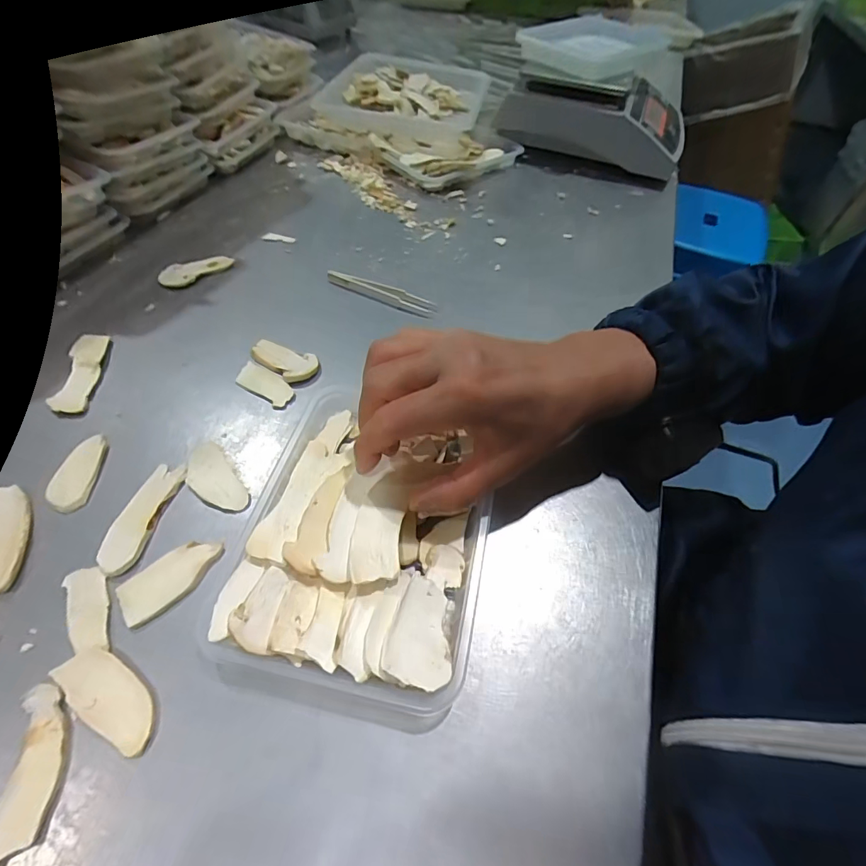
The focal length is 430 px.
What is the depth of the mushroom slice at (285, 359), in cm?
34.5
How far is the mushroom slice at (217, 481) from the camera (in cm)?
28.2
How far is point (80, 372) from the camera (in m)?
0.325
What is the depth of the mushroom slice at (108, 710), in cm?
21.0
